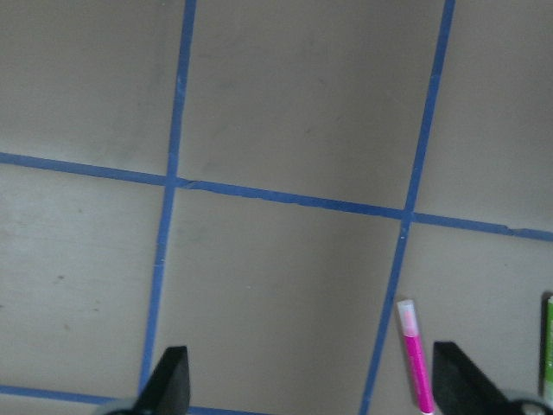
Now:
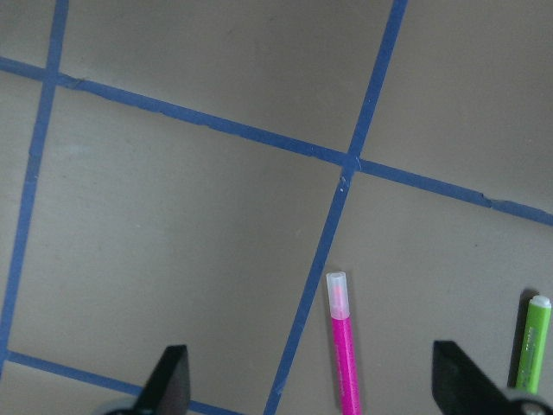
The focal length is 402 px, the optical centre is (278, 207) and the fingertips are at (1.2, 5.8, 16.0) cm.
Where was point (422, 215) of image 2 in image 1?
[463, 248]
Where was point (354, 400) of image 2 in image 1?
[428, 400]
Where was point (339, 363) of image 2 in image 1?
[414, 371]
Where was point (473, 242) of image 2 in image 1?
[503, 263]
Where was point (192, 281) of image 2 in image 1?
[293, 323]
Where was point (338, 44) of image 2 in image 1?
[389, 130]
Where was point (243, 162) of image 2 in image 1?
[325, 227]
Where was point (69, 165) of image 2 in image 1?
[189, 248]
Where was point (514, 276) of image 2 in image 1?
[535, 284]
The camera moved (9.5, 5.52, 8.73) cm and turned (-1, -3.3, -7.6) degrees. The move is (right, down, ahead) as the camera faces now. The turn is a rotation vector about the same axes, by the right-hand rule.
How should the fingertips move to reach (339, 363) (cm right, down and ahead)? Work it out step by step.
Match in image 1: (414, 371)
Lens distortion: small
Corrected for the turn = (414, 371) rotated by (1, 3.3, 7.6) degrees = (416, 384)
Shift in x = 416 - 339 = 77 px
Pixels from centre = 416 - 278 = 138 px
Depth = (focal length · move right - pixels from centre · move ahead) / shift = (402 · 9.5 - 138 · 8.73) / 77 = (3819 - 1204.74) / 77 = 2614.26 / 77 = 34.0 cm
Right of the camera = (x - centre x) · depth / focal length = (339 - 278) · 34.0 / 402 = 5.2 cm
Down from the camera = (y - centre y) · depth / focal length = (363 - 207) · 34.0 / 402 = 13.2 cm
Offset = (right, down, depth) - fingertips = (5.2, 13.2, 34.0) - (1.2, 5.8, 16.0) = (4.0, 7.4, 18.0) cm
Between the fingers? no
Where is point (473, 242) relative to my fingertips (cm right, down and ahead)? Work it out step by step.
Match in image 1: (503, 263)
Lens distortion: small
Corrected for the turn = (503, 263) rotated by (1, 3.3, 7.6) degrees = (524, 289)
Shift in x = 524 - 473 = 51 px
Pixels from centre = 524 - 278 = 246 px
Depth = (focal length · move right - pixels from centre · move ahead) / shift = (402 · 9.5 - 246 · 8.73) / 51 = (3819 - 2147.58) / 51 = 1671.42 / 51 = 32.8 cm
Right of the camera = (x - centre x) · depth / focal length = (473 - 278) · 32.8 / 402 = 15.9 cm
Down from the camera = (y - centre y) · depth / focal length = (242 - 207) · 32.8 / 402 = 2.9 cm
Offset = (right, down, depth) - fingertips = (15.9, 2.9, 32.8) - (1.2, 5.8, 16.0) = (14.7, -2.9, 16.8) cm
Between the fingers? no
